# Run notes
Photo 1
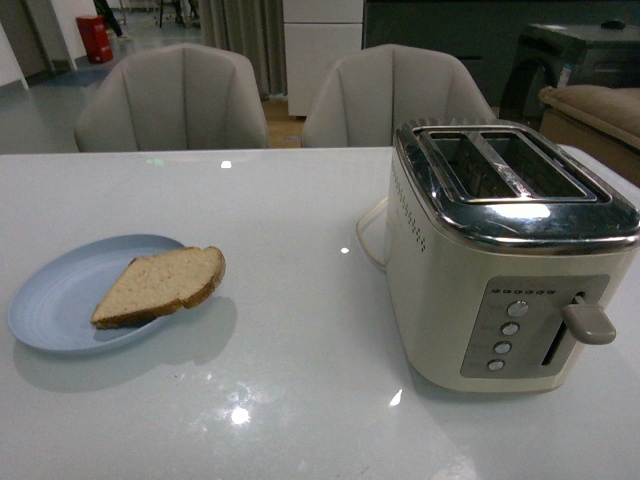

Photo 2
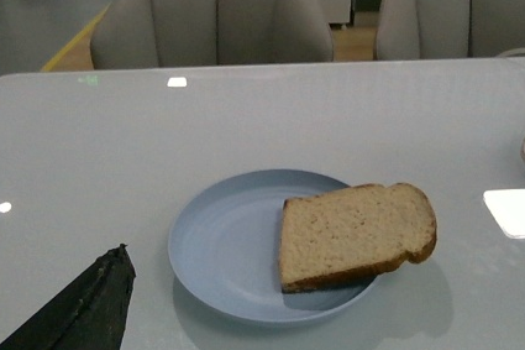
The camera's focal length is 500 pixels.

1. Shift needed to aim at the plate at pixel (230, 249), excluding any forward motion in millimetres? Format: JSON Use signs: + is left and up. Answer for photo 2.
{"left_mm": 48, "up_mm": -252}
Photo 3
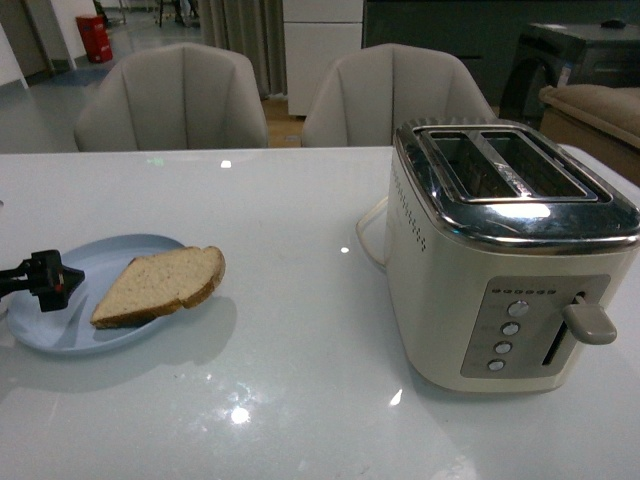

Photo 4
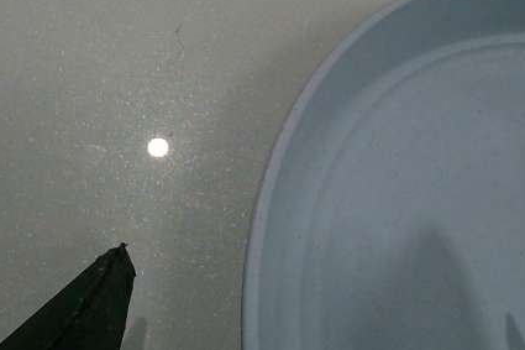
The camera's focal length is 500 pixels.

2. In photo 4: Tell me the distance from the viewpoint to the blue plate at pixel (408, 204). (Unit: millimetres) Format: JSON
{"value_mm": 133}
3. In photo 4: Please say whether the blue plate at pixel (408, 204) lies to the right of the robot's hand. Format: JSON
{"value": true}
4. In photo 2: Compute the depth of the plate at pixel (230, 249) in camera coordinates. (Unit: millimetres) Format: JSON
{"value_mm": 462}
